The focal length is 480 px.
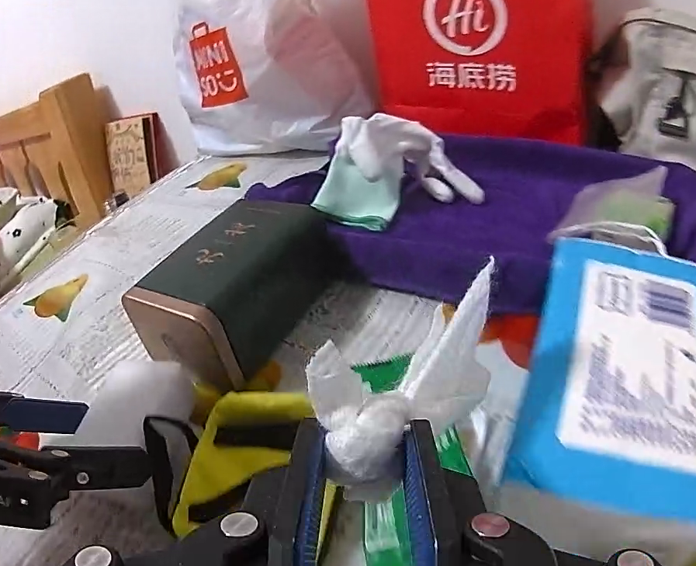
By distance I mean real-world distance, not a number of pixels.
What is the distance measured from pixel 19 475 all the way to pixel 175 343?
142 millimetres

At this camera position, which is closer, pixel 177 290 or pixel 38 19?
pixel 177 290

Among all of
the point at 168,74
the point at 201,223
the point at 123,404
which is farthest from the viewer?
the point at 168,74

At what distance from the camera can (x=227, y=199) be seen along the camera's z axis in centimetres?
49.8

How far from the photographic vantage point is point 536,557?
0.205 feet

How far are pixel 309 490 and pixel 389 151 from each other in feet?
1.116

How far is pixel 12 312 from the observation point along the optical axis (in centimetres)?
39.1

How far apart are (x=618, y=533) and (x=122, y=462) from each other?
20.3 centimetres

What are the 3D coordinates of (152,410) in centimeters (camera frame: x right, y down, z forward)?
(-10.5, 6.7, 23.4)

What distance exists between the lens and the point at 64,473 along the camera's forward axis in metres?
0.150

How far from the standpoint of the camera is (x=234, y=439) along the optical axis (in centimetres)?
22.2

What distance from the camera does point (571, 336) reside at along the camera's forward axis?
19.0 centimetres

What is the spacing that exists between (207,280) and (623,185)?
319 millimetres

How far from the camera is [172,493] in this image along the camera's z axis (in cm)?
19.9

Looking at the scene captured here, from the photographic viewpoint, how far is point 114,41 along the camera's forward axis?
81.3cm

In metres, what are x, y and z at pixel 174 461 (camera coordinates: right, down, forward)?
(-0.085, 0.085, 0.209)

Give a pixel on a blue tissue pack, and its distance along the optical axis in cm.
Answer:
[627, 382], 16.5 cm

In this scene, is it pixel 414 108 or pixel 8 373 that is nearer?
pixel 8 373

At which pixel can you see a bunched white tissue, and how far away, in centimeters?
(365, 442), 10.8 centimeters
